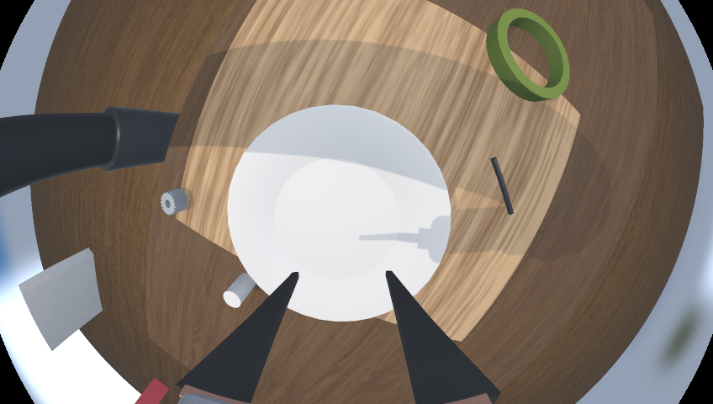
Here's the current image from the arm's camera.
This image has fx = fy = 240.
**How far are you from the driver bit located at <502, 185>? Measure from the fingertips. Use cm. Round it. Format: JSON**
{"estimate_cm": 17}

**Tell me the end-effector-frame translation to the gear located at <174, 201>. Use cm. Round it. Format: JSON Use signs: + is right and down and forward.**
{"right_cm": -18, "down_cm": -4, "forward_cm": 6}

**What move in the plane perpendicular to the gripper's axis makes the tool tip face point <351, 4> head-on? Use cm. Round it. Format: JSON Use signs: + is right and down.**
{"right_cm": 0, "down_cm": -22}

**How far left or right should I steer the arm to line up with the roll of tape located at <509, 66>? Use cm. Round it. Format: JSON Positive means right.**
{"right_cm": 14}

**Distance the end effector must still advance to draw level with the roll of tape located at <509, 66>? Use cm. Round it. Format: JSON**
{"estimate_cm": 4}

